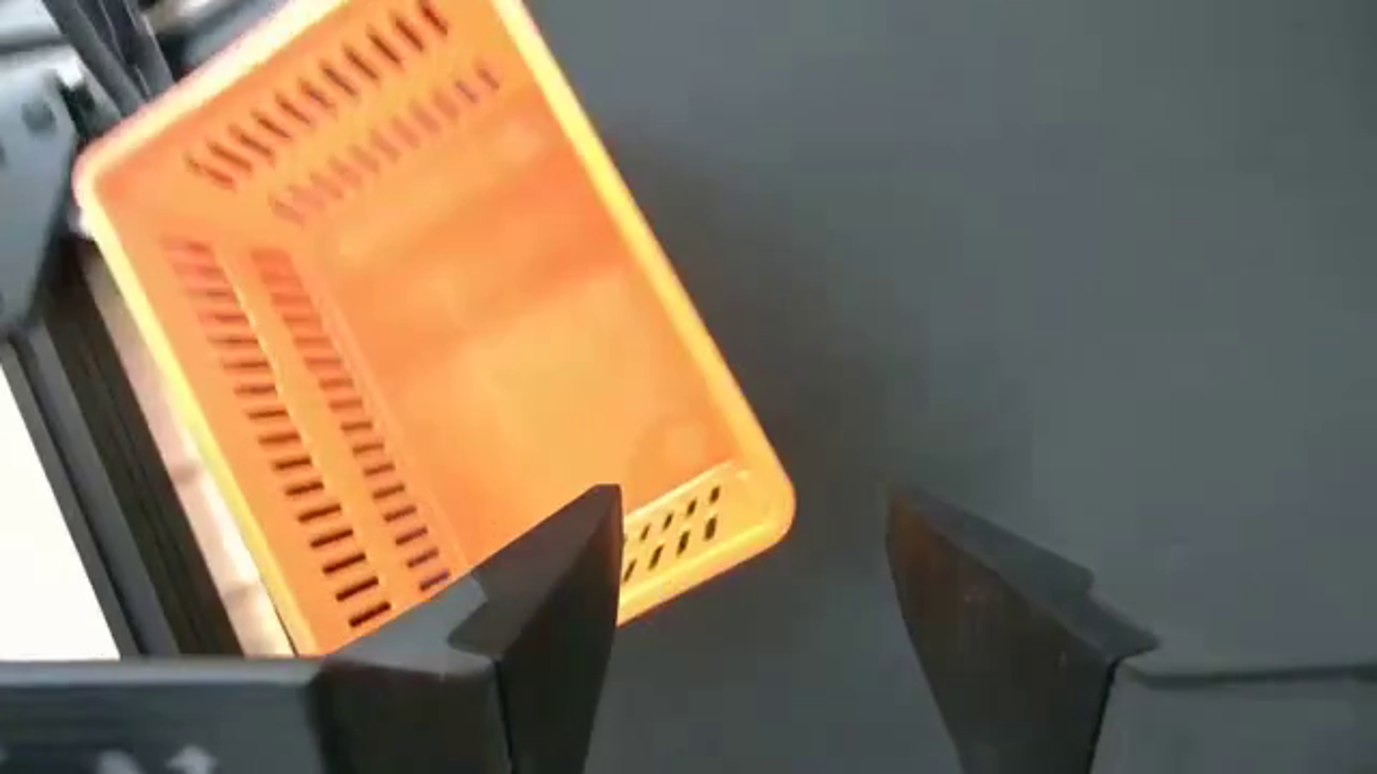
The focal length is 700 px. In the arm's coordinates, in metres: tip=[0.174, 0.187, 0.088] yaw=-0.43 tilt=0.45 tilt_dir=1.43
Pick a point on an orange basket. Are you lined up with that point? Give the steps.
Orange basket: at (437, 355)
Where the gripper would land: (768, 500)
Offset right in the picture ≈ -0.103 m
Offset up in the picture ≈ 0.041 m
Picture right, in the arm's axes = (cos(yaw), sin(yaw)) = (cos(-0.43), sin(-0.43)) = (0.909, -0.417)
Picture up, in the arm's axes = (-sin(yaw), cos(yaw)) = (0.417, 0.909)
Move = offset right × picture right + offset up × picture up = -0.103 × (0.909, -0.417) + 0.041 × (0.417, 0.909) = (-0.077, 0.080) m
Goal = tip + move = (0.174, 0.187) + (-0.077, 0.080) = (0.097, 0.267) m
Length of the move = √((-0.077)² + 0.080²) = 0.111 m
Lined up (within 0.02 m)? 0.111 ≥ 0.02, so no
